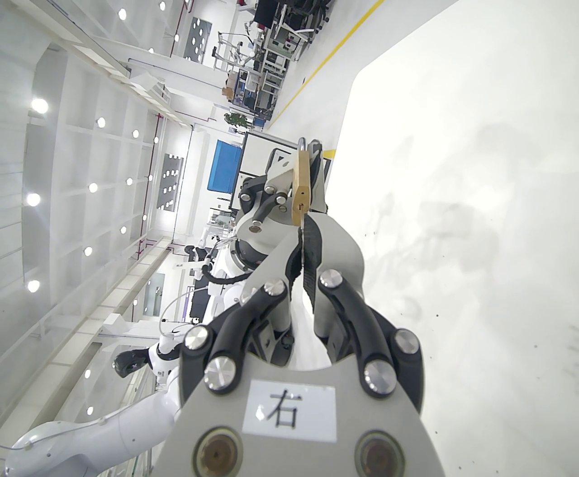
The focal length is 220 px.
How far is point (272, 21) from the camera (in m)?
3.783
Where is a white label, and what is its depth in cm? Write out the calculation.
Position in the image: (280, 409)
Endpoints: (246, 407), (336, 415)
Size in the image = √((336 − 246)² + (415 − 407)²) = 90 px
Real size ≈ 2.4 cm
Depth = focal length × real size ÷ size in the image = 220 × 2.4 ÷ 90 = 5.9 cm
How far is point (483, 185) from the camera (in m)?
0.211
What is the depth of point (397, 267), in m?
0.300
